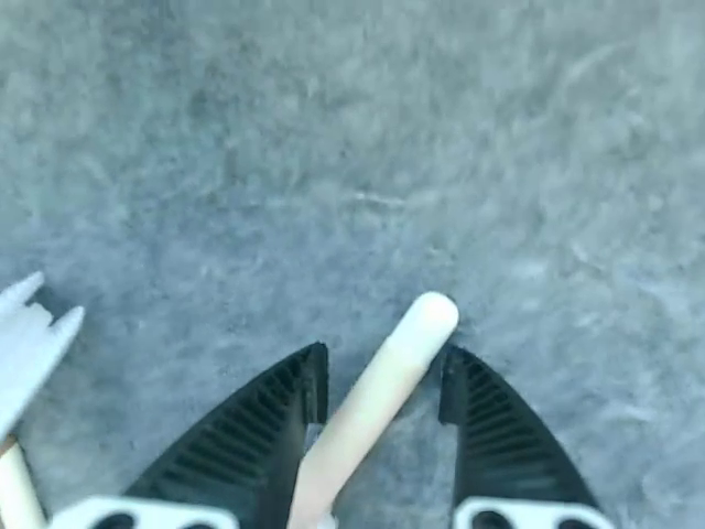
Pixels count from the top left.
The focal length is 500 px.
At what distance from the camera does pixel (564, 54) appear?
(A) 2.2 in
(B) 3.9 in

B

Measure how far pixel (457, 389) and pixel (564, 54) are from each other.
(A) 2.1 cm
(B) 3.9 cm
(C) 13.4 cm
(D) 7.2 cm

D

